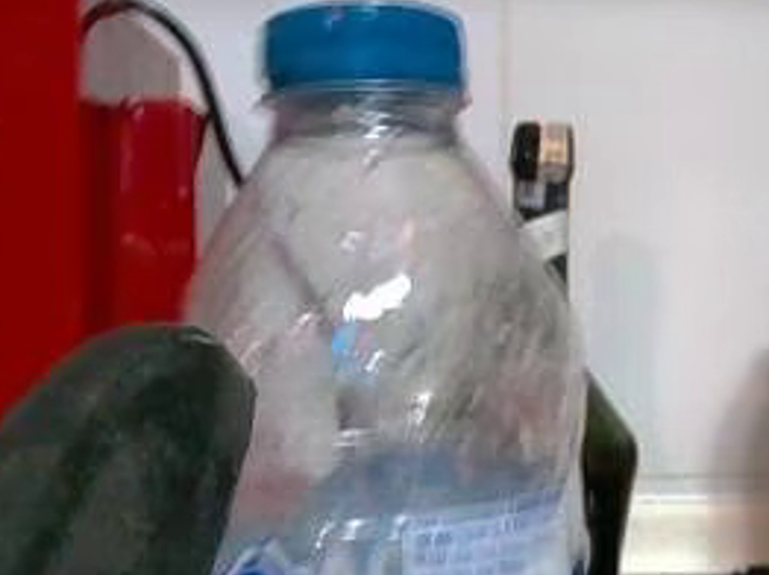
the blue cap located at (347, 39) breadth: 1.2 centimetres
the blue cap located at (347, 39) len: 2.8 centimetres
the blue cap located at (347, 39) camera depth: 16.9 centimetres
